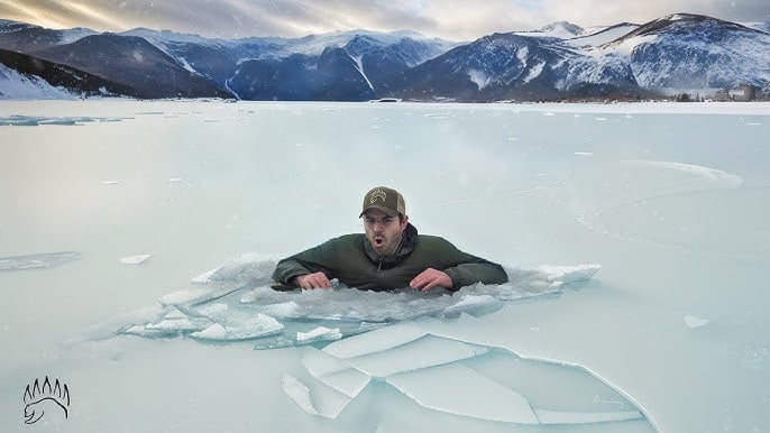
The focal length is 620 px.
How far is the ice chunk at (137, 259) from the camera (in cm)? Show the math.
Opposite edges: (119, 261), (150, 257)
True size ≈ 27.5 cm
Size in pixels = sqrt((150 - 119)^2 + (261 - 257)^2) = 31 px
Depth = focal length * true size / size in pixels = 620 * 27.5 / 31 = 550.0 cm
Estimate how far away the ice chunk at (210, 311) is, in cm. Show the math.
Opposite edges: (195, 311), (228, 311)
True size ≈ 22.2 cm
Size in pixels = 228 - 195 = 33 px
Depth = focal length * true size / size in pixels = 620 * 22.2 / 33 = 417.1 cm
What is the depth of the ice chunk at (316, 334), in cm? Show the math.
Opposite edges: (295, 337), (342, 333)
True size ≈ 27.3 cm
Size in pixels = sqrt((342 - 295)^2 + (337 - 333)^2) = 47 px
Depth = focal length * true size / size in pixels = 620 * 27.3 / 47 = 360.1 cm
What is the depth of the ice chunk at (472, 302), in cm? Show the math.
Opposite edges: (446, 309), (499, 300)
True size ≈ 37.4 cm
Size in pixels = sqrt((499 - 446)^2 + (309 - 300)^2) = 54 px
Depth = focal length * true size / size in pixels = 620 * 37.4 / 54 = 429.4 cm
